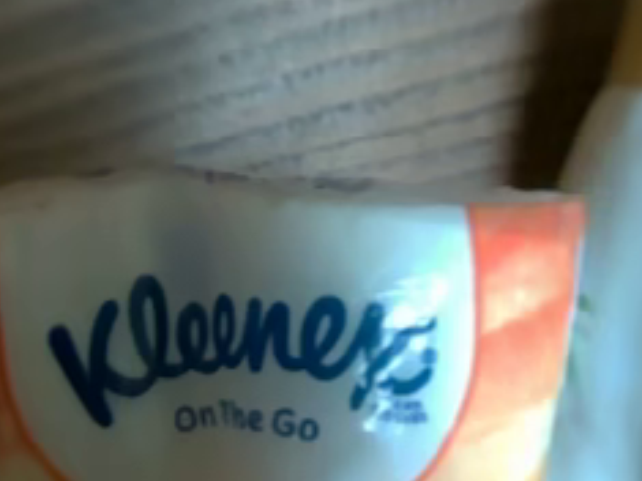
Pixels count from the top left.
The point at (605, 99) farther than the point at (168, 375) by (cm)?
The point at (605, 99) is farther by 8.7 centimetres.

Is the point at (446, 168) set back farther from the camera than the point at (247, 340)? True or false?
true

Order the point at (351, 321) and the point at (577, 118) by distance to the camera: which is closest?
The point at (351, 321) is in front.

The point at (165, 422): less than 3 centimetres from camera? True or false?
false

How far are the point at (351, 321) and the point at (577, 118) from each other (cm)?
Around 12.3 centimetres, point to point.

